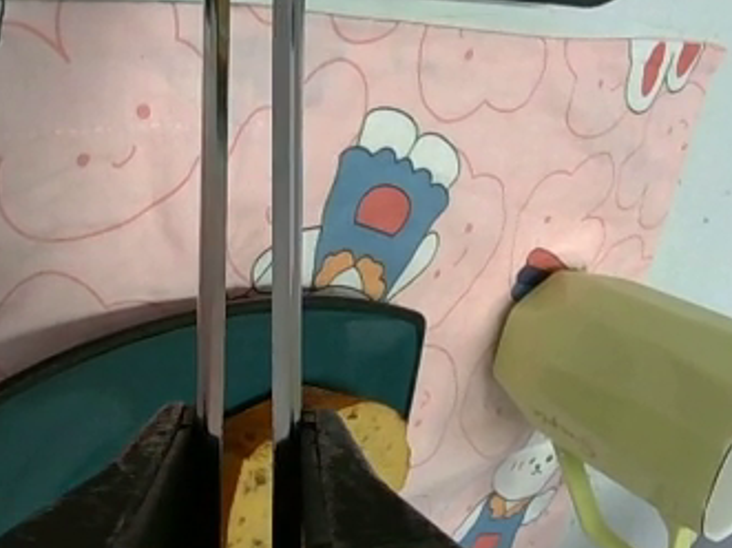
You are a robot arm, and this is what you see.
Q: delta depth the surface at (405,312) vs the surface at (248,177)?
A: 4.3 centimeters
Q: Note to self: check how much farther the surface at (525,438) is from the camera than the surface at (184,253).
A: 19.3 centimeters
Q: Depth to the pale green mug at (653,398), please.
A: 33.2 centimeters
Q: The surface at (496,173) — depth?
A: 34.6 centimeters
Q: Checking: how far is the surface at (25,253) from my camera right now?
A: 21.6 centimeters
